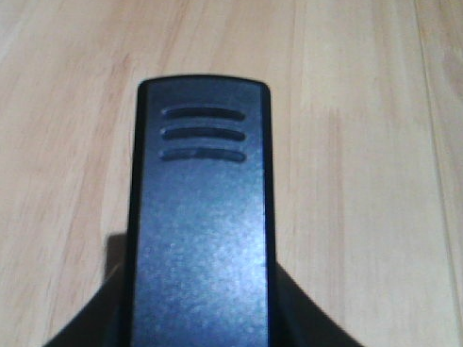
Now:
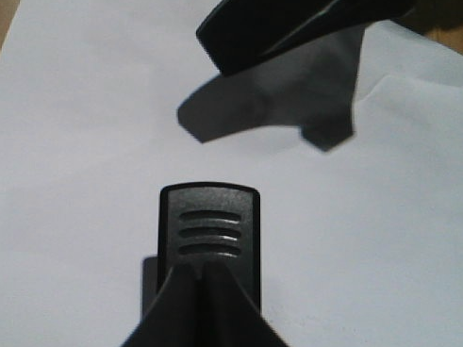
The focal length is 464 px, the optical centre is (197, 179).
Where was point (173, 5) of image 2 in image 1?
out of view
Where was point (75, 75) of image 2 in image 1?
[23, 37]
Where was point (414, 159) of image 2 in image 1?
[398, 131]
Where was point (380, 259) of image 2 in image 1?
[366, 236]
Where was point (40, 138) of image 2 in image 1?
out of view
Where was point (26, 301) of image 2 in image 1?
out of view
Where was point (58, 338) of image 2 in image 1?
out of view
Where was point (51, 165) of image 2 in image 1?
out of view
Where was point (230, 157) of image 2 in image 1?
hidden
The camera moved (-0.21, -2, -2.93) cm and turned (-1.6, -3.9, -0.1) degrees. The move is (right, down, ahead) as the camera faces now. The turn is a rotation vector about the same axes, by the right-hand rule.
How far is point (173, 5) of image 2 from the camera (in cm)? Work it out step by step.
In image 1: out of view, so can't triangulate
Estimated depth ≈ 31.3 cm
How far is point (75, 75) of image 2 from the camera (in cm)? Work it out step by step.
In image 1: (23, 37)
Lens distortion: small
Corrected for the turn = (23, 37) rotated by (1.6, 3.9, 0.1) degrees = (57, 26)
Parallax in y = 26 - 75 = -49 px
Pixels from centre = 26 - 179 = -153 px
Depth = (focal length · move down - pixels from centre · move ahead) / parallax = (464 · (-2) - (-153) · (-2.93)) / (-49) = (-928 - 448.29) / (-49) = -1376.29 / (-49) = 28.1 cm
